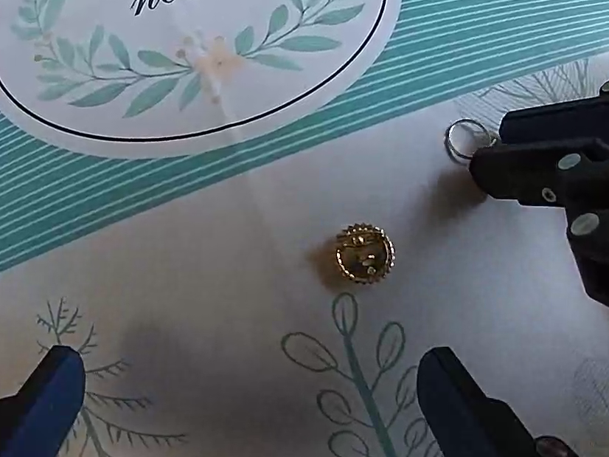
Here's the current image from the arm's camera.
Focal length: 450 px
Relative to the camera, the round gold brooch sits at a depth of 137 millimetres.
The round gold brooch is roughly 19 millimetres across.
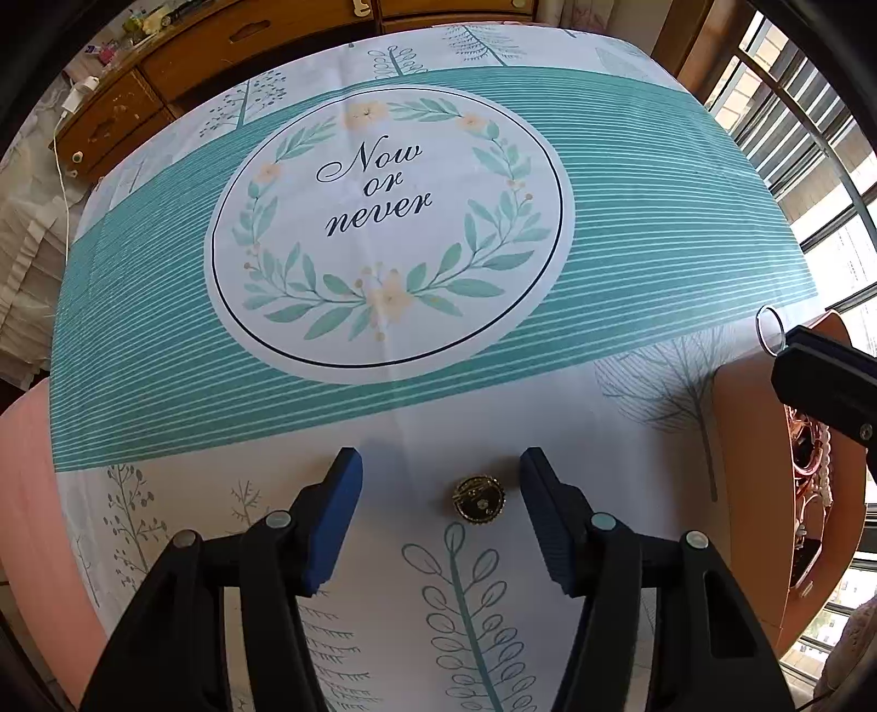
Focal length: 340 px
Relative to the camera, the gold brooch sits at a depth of 119 millimetres.
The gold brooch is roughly 20 millimetres across.
